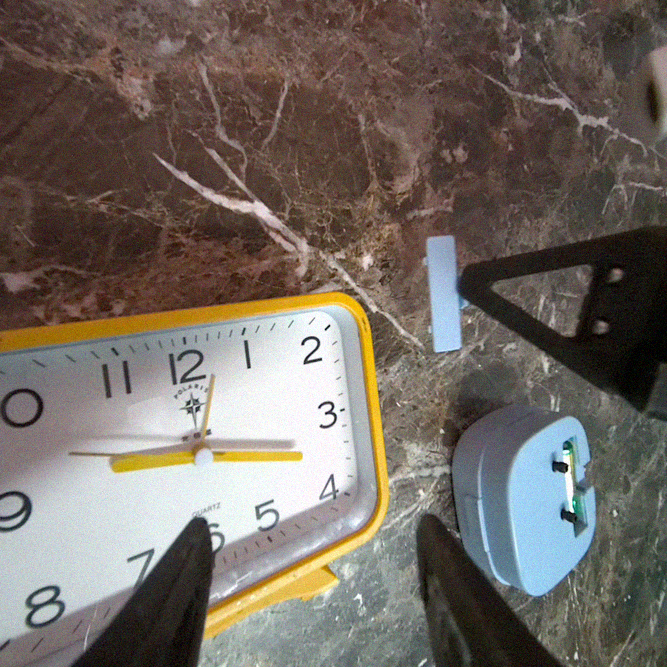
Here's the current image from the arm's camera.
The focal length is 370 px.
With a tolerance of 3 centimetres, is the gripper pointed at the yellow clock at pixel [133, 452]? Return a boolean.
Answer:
false
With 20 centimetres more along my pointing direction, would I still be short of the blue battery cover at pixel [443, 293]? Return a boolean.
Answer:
false
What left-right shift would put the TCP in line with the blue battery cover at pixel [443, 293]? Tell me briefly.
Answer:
7.0 centimetres right, more or less.
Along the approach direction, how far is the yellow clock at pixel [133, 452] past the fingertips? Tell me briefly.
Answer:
Around 3.0 centimetres to go.
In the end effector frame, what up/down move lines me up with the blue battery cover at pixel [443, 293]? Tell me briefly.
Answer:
1.3 centimetres up.
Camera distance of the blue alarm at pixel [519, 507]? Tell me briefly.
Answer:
20.7 centimetres or so.
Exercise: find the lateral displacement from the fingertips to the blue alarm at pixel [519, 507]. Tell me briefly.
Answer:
11.6 centimetres right, roughly.
